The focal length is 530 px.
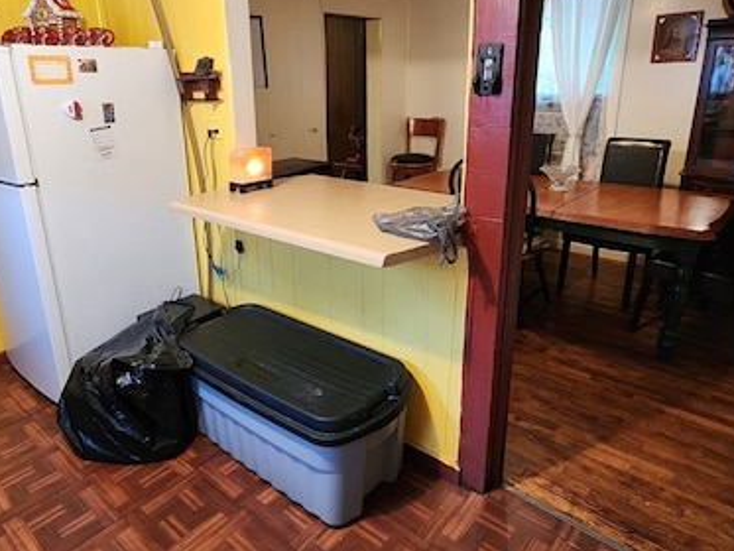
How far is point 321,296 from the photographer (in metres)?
2.04

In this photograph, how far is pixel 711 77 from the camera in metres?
3.24

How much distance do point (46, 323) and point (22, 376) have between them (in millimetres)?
586

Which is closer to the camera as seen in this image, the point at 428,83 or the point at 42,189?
the point at 42,189

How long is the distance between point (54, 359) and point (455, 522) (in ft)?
5.50

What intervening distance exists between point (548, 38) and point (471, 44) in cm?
304

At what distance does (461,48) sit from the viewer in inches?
182

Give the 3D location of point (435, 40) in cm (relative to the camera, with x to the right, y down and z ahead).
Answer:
(61, -214, 474)

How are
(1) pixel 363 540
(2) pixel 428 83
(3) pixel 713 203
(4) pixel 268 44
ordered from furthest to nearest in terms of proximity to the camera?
(2) pixel 428 83, (4) pixel 268 44, (3) pixel 713 203, (1) pixel 363 540

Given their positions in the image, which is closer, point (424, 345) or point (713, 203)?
point (424, 345)

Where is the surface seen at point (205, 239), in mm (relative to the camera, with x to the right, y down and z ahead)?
(-767, -175, 2446)

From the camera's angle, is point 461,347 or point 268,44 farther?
point 268,44

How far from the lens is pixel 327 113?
14.7ft

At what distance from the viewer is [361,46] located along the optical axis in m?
4.70

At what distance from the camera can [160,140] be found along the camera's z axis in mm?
2215

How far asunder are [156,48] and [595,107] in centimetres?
316

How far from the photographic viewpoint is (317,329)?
6.67ft

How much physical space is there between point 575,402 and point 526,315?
877mm

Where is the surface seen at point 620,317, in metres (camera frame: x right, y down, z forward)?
(1.45, 0.23, 3.16)

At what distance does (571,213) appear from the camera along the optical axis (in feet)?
8.40

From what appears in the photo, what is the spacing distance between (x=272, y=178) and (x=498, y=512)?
146 centimetres

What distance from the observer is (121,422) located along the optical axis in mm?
1886

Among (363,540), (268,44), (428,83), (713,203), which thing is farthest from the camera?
(428,83)
